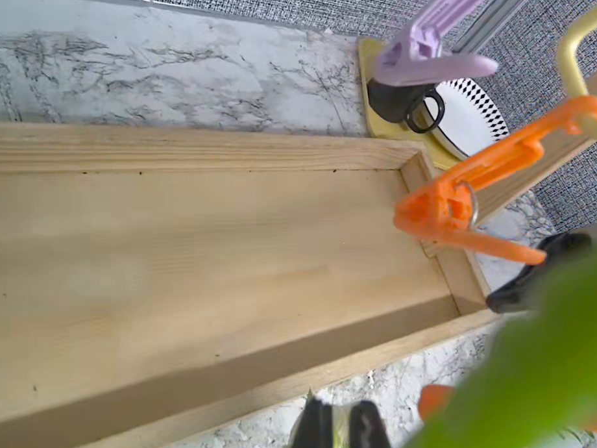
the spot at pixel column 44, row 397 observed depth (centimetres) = 32.4
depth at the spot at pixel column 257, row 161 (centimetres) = 47.2
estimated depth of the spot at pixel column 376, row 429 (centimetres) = 8.7
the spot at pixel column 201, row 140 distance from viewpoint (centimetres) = 41.5
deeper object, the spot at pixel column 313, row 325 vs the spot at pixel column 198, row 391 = spot at pixel column 313, row 325
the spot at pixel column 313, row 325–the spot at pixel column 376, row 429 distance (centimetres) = 35.8
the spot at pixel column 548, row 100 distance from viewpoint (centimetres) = 77.6
